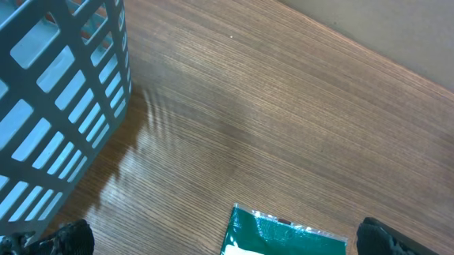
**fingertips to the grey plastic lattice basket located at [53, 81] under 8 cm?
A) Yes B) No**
B) No

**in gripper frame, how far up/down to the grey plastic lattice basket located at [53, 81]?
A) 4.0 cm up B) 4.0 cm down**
A) 4.0 cm up

